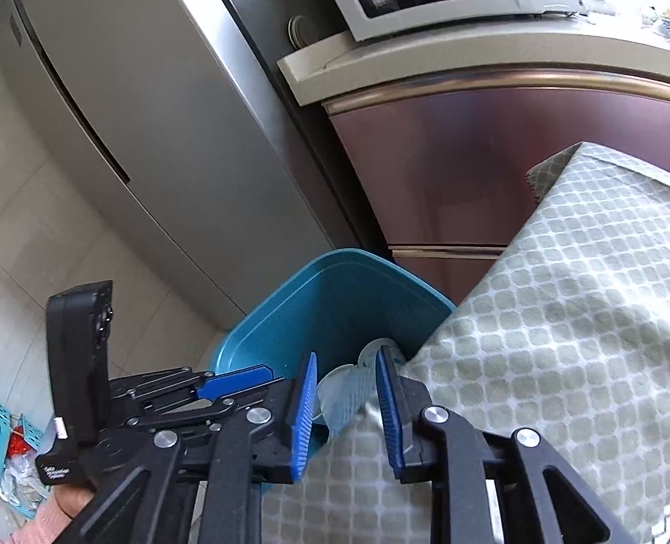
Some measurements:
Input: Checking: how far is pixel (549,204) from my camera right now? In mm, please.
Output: 169 mm
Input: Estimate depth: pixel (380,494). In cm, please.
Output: 10.7 cm
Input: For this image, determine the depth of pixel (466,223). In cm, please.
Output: 52.2 cm
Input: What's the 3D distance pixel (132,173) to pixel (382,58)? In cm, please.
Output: 64.2 cm
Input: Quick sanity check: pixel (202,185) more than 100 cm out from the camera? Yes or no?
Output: No
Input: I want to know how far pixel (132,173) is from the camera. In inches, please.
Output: 24.6 in
